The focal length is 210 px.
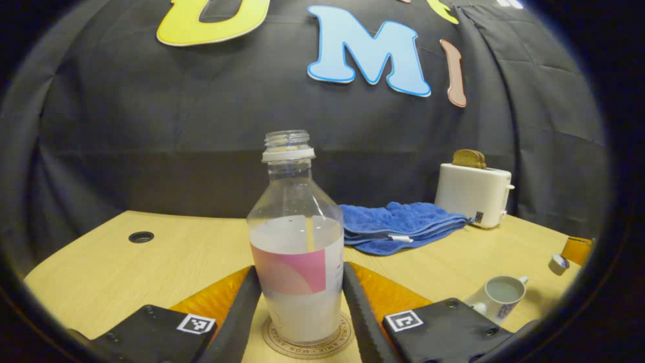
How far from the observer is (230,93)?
0.379 m

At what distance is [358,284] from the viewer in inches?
4.31

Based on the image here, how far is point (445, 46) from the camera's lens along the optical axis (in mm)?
524

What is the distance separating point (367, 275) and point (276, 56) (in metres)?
0.494

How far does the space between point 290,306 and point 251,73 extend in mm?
474

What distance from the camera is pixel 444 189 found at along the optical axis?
1.803 ft

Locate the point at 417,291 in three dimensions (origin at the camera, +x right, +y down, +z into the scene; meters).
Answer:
(0.140, 0.176, 0.232)

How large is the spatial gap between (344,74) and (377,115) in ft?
0.457

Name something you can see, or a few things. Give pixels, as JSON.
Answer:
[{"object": "water bottle", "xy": [297, 241]}, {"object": "coaster", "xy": [306, 351]}]

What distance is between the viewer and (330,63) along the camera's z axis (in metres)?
0.422

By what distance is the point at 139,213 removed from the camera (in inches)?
15.19

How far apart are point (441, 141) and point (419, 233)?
35.1 centimetres

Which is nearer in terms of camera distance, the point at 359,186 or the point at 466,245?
the point at 466,245

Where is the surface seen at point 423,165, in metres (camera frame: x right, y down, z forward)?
(0.296, -0.048, 0.555)

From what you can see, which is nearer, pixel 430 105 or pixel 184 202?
pixel 184 202

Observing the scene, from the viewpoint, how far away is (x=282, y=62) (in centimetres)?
39.6

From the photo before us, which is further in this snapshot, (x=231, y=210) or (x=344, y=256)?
(x=231, y=210)

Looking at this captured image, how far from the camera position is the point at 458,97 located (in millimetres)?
565
